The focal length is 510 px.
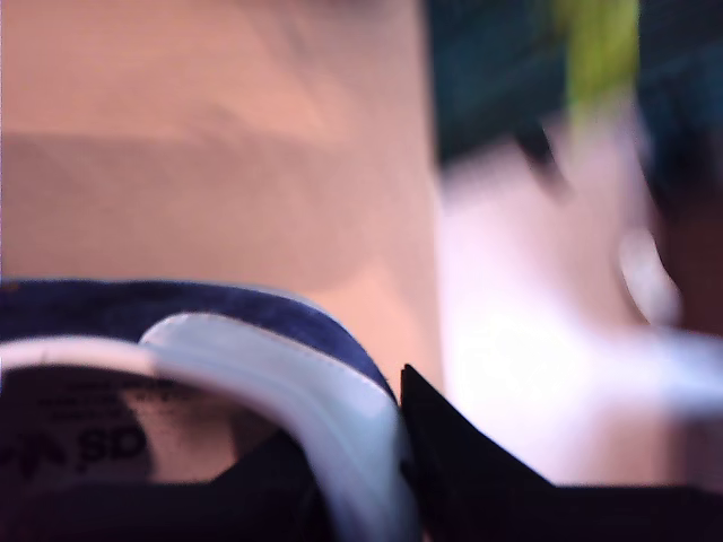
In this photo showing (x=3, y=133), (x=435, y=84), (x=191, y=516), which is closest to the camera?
(x=191, y=516)

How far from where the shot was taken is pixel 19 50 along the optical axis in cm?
25.5

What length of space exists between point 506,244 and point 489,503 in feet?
1.102

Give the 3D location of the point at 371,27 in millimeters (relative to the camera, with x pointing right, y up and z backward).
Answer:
(2, 155, -328)

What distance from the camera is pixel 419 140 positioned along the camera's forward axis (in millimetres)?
350

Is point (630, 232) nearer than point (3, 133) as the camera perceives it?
No

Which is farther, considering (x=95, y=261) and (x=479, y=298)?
(x=479, y=298)

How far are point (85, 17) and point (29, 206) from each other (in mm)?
101

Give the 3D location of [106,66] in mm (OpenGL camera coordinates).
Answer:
(-137, 108, -271)

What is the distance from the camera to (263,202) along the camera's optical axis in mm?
310

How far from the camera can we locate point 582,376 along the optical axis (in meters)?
0.421

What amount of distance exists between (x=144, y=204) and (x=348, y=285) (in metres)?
0.130

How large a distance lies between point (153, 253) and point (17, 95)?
100 millimetres

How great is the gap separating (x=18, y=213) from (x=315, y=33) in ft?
0.634

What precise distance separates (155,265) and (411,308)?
0.547ft

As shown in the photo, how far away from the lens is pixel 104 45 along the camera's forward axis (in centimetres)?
27.0

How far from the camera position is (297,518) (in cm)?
7.3

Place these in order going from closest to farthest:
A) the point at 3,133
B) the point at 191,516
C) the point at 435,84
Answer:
the point at 191,516 < the point at 3,133 < the point at 435,84

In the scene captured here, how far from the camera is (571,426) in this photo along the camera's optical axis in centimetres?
41.8

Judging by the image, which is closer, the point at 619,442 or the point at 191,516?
the point at 191,516

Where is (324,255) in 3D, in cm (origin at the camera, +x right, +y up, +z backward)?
(-2.8, 1.0, -32.8)

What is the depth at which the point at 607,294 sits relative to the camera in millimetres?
428

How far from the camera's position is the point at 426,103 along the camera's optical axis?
0.349m
